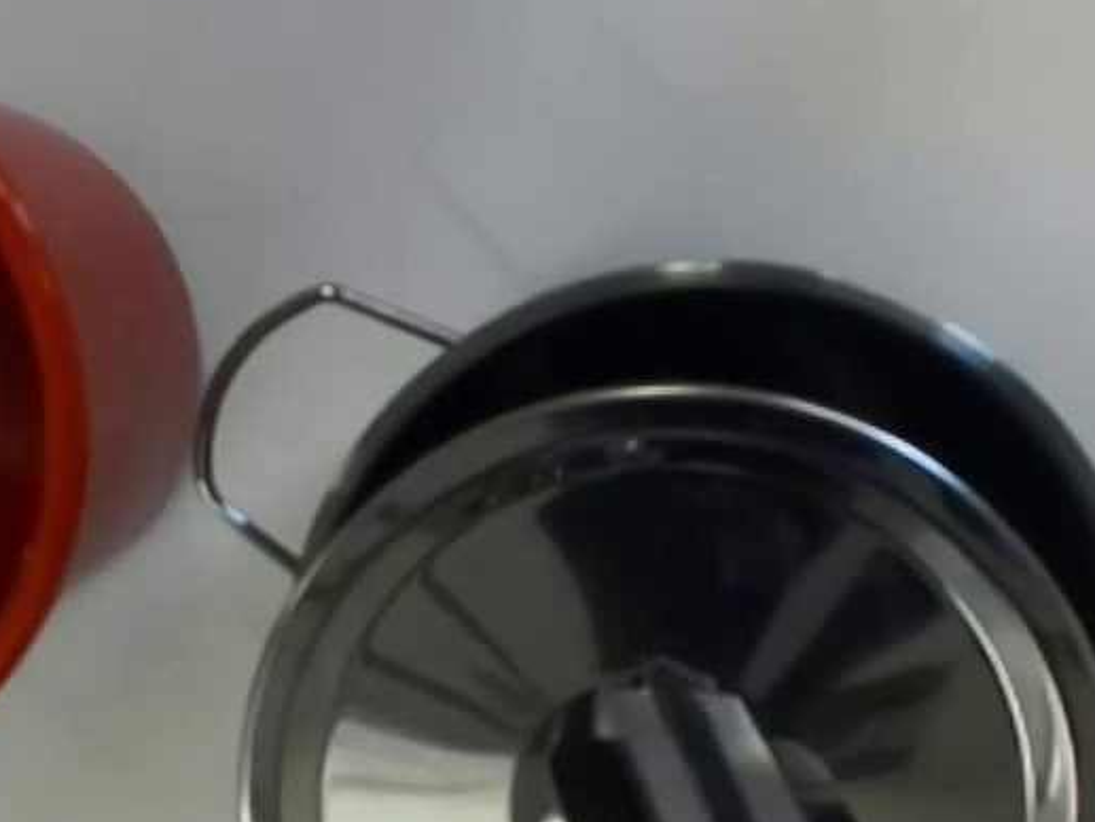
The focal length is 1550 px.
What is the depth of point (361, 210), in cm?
23.7
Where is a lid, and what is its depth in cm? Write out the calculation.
Position in the image: (680, 524)
Edges: (256, 683), (1087, 640)
Span in pixels = √((1087 − 256)² + (683 − 640)²) = 832 px
Actual span ≈ 9.4 cm
Distance from the camera = focal length × actual span / span in pixels = 1550 × 9.4 / 832 = 17.5 cm
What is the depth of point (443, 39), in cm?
23.0
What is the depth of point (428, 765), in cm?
18.6
